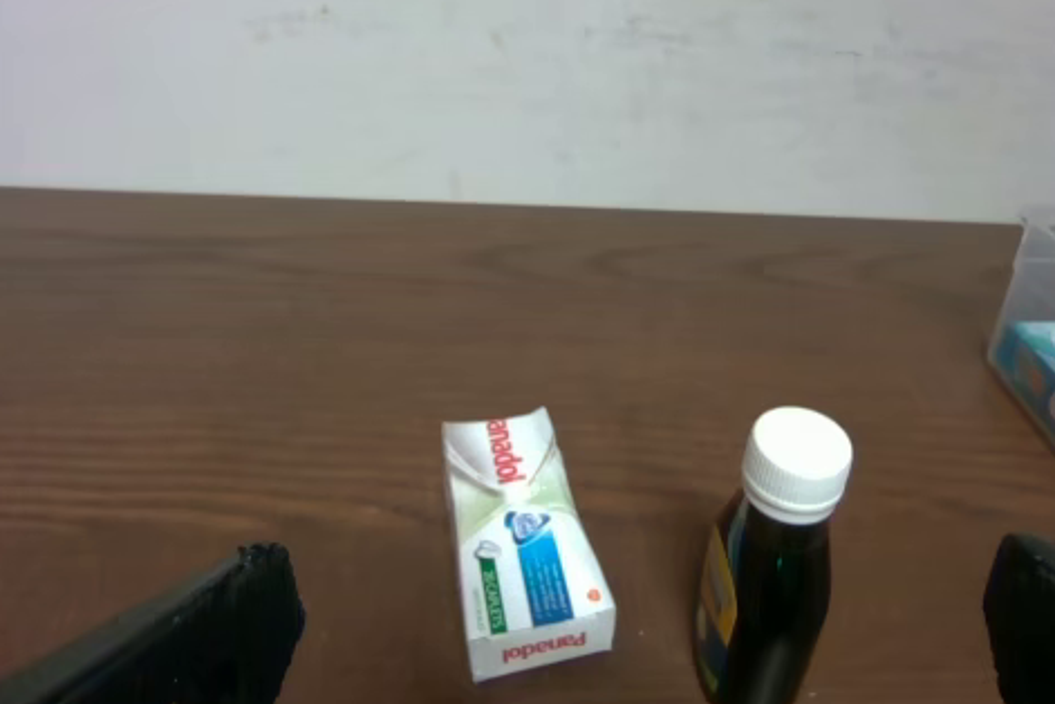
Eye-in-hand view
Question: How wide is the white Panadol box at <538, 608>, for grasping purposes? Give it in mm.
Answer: 47

